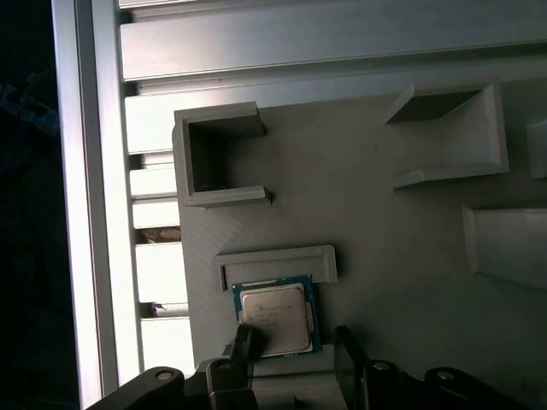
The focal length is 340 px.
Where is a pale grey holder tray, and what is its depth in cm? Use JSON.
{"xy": [460, 113], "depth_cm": 14.7}
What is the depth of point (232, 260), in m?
0.160
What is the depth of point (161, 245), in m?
0.180
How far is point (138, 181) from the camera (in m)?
0.181
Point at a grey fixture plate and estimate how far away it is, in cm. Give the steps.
Position in the image: (248, 266)
Opposite edges: (213, 272), (335, 263)
Span in pixels = √((335 - 213)² + (272 - 263)²) = 122 px
Actual span ≈ 5.8 cm
Distance = focal length · actual span / span in pixels = 340 · 5.8 / 122 = 16.2 cm
